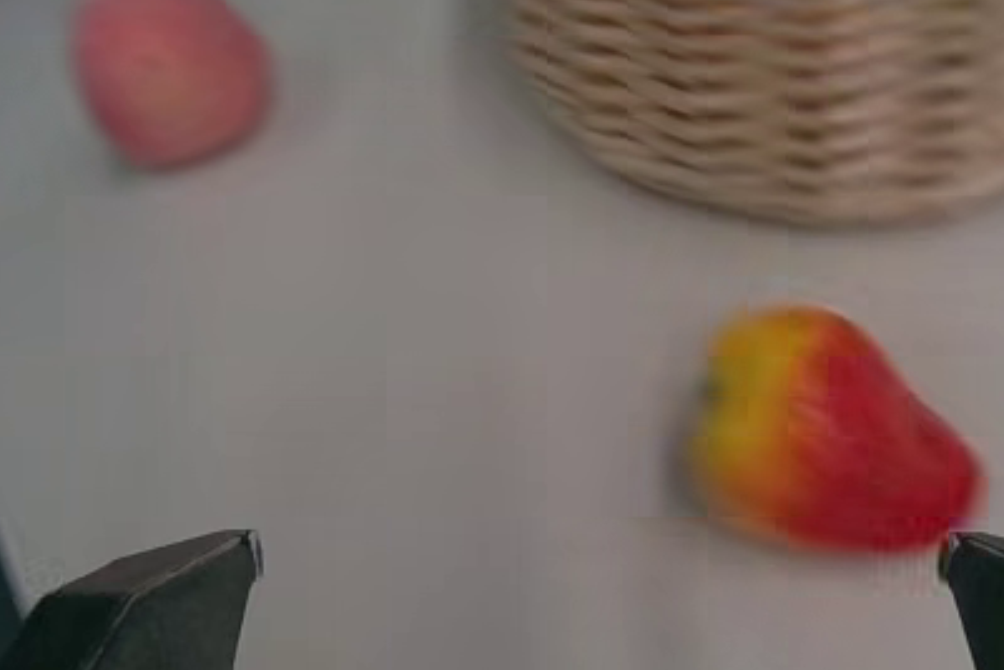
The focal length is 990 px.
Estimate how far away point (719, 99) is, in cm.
24.5
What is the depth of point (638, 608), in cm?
22.6
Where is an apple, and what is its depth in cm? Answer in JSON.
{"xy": [827, 432], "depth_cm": 19.7}
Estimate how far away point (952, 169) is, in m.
0.255
